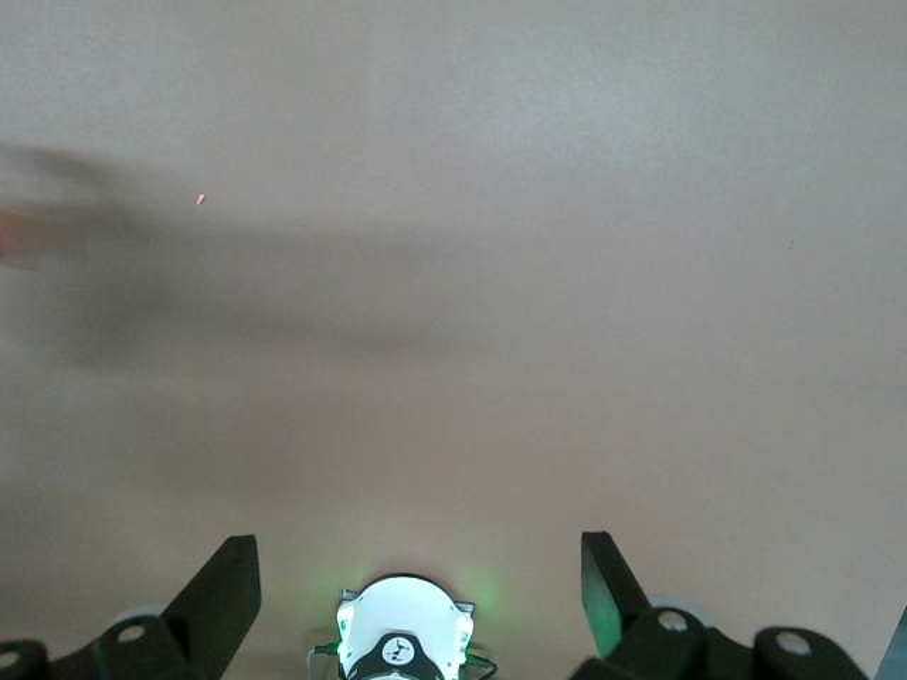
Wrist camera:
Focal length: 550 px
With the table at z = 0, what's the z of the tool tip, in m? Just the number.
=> 0.476
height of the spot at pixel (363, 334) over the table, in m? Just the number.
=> 0.000
